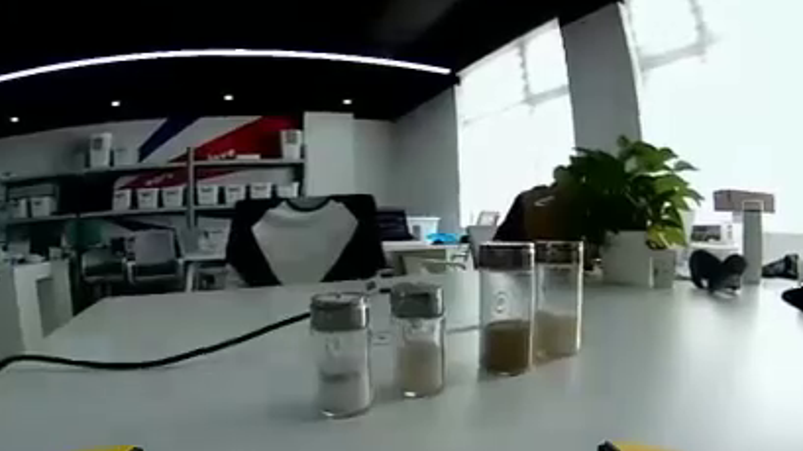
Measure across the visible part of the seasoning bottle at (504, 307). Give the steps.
True span: about 4.8 cm
Edges: (481, 307), (533, 307)
Apparent span = 533 - 481 = 52 px
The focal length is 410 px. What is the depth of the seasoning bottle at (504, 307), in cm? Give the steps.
Distance = focal length * true span / apparent span = 410 * 4.8 / 52 = 37.8 cm
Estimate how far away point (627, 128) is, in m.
2.272
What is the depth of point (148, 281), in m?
3.660
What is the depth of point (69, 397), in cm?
28.9
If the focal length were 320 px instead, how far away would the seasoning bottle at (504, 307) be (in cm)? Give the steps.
Distance = focal length * true span / apparent span = 320 * 4.8 / 52 = 29.5 cm
